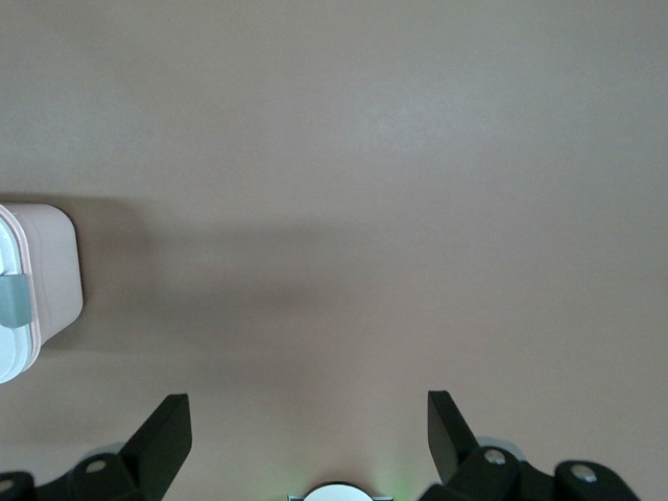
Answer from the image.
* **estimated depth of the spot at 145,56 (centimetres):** 57
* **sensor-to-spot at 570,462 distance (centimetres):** 10
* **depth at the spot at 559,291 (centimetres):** 62
